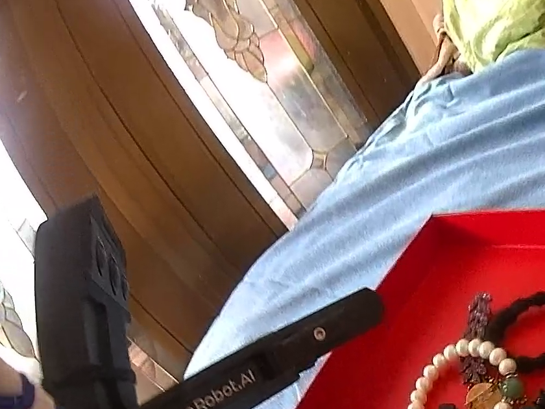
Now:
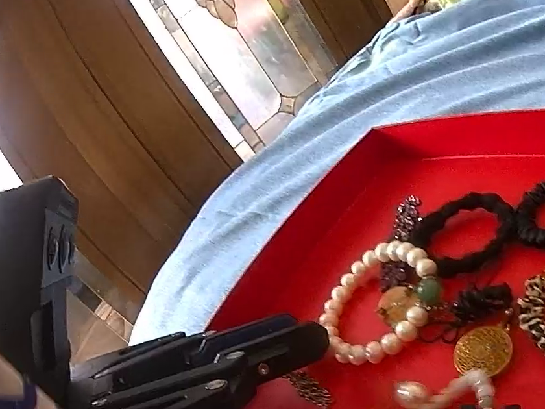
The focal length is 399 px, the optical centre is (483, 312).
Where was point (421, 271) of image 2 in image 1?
[503, 370]
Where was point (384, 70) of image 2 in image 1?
[424, 139]
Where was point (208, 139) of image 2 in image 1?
[239, 189]
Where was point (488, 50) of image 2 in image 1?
[527, 122]
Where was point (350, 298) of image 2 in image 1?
[432, 388]
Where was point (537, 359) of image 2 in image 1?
out of view
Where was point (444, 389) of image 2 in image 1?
out of view
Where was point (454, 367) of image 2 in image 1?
out of view
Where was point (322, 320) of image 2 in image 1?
out of view
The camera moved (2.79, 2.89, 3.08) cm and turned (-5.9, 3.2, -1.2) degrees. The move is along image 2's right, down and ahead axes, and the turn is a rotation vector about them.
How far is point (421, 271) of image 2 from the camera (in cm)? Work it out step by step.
In image 1: (503, 370)
Lens distortion: small
Corrected for the turn = (503, 370) rotated by (5.9, -3.2, 1.2) degrees = (480, 329)
Disparity in x = 480 - 421 = 59 px
Pixels from centre = 480 - 483 = -3 px
Depth = (focal length * move right - pixels from centre * move ahead) / disparity = (399 * 2.79 - (-3) * 3.08) / 59 = (1113.21 - (-9.24)) / 59 = 1122.45 / 59 = 19.0 cm
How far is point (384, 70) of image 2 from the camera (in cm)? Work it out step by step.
In image 1: (424, 139)
Lens distortion: too large to triangulate
Depth ≈ 45.8 cm
